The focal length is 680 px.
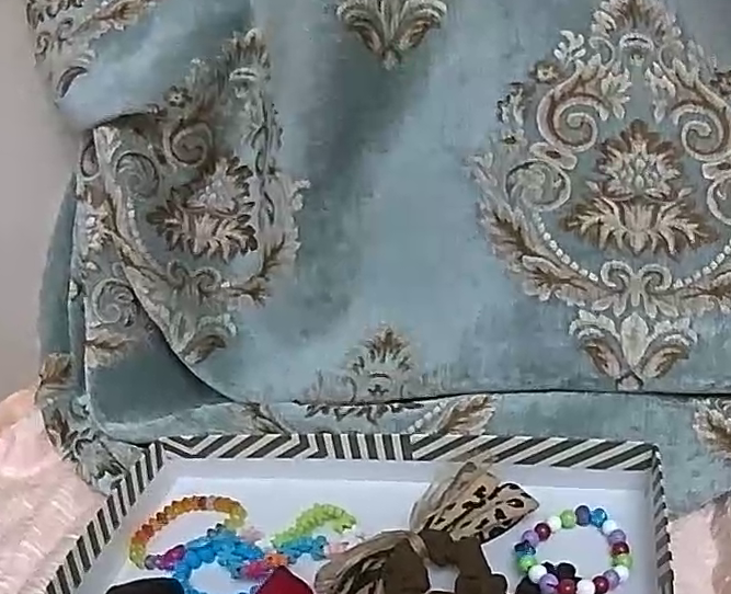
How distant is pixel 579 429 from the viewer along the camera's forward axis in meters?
0.411

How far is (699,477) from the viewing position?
0.355 meters

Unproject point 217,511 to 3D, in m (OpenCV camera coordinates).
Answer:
(-0.099, 0.137, 0.421)

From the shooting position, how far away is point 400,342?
471mm

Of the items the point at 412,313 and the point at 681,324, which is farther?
the point at 412,313

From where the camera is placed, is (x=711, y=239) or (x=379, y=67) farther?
(x=379, y=67)

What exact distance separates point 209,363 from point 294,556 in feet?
0.640

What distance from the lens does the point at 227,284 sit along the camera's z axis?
20.70 inches

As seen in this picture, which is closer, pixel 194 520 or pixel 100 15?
pixel 194 520

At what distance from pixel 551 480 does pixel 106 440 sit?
13.34 inches

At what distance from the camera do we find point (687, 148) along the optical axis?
0.405 meters

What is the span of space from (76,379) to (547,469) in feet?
1.233

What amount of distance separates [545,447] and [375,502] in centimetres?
10.9

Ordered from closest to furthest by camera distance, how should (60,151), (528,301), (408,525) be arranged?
(408,525)
(528,301)
(60,151)

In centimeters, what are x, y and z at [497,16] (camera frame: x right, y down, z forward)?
(8.5, -20.3, 44.3)

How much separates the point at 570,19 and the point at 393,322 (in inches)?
9.91

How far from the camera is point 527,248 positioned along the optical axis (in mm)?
437

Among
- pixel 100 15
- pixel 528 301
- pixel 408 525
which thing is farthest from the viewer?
pixel 100 15

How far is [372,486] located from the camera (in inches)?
16.32

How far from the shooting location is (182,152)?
49.0 cm

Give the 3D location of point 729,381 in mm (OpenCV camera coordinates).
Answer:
(239, 42, 401)

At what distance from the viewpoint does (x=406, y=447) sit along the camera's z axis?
1.325ft

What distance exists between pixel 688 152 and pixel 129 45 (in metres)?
0.399
